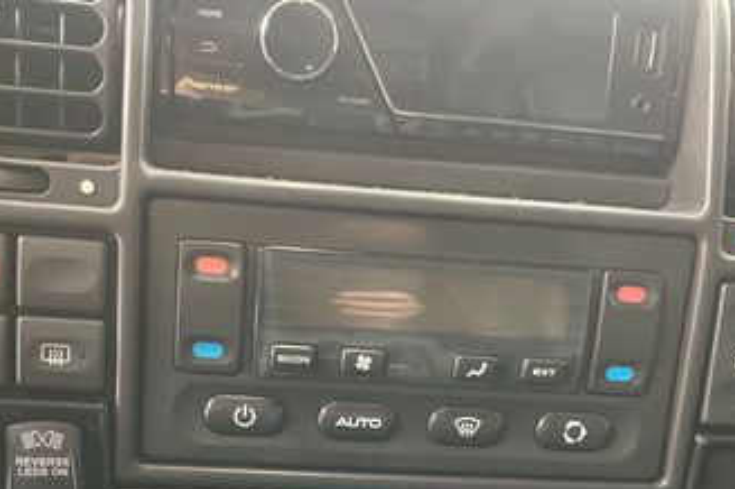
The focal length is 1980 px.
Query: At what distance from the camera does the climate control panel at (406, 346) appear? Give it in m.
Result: 0.670 meters
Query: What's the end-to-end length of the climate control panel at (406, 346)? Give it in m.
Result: 0.179 meters
